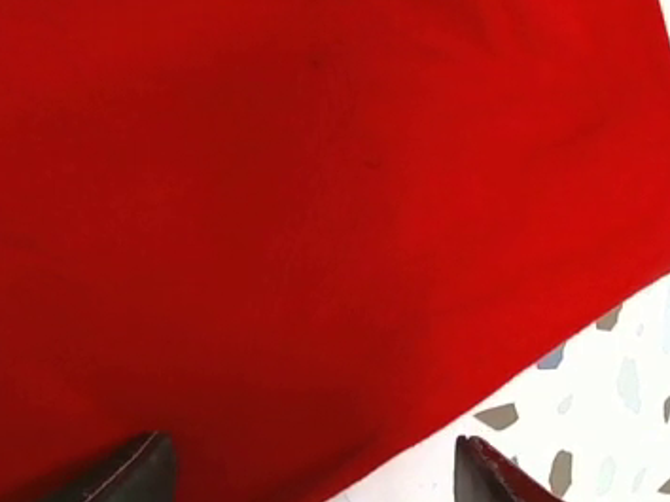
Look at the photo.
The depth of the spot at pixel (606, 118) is 0.225 m.
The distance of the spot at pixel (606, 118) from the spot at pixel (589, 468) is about 0.113 m.
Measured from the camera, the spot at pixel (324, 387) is 0.168 m away.
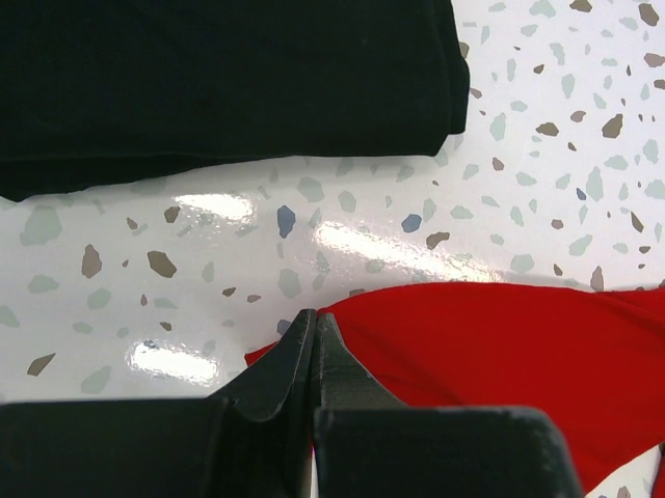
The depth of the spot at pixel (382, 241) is 0.284 m.
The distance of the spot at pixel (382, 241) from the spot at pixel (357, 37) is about 0.128 m.
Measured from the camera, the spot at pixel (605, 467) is 0.291 m away.
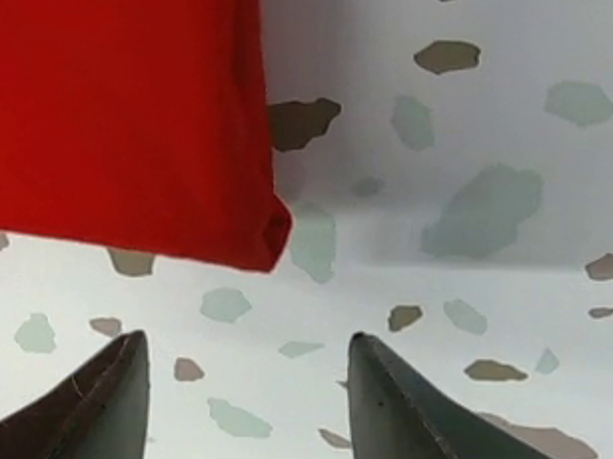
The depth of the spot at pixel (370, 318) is 0.178 m.
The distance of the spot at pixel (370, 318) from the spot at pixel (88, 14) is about 0.089 m.
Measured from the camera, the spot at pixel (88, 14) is 0.130 m away.
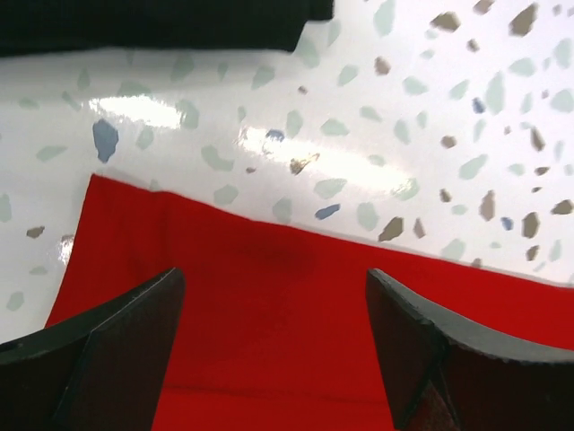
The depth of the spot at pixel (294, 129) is 0.204 m.
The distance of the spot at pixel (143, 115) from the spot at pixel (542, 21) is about 0.262 m.
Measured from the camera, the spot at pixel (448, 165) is 0.229 m away.
